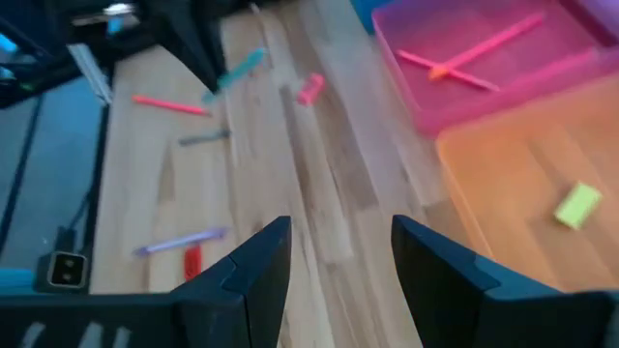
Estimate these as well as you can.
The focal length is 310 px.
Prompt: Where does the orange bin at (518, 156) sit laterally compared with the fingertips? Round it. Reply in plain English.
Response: Approximately 0.22 metres to the right.

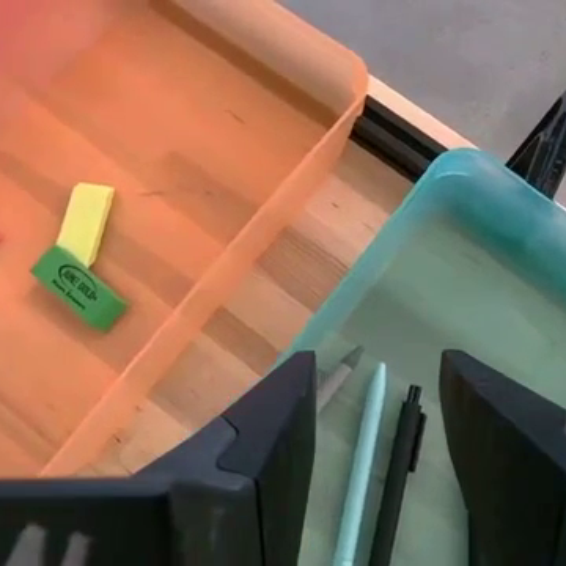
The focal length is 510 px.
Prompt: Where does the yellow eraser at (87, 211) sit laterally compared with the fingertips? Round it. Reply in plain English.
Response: Approximately 0.15 metres to the left.

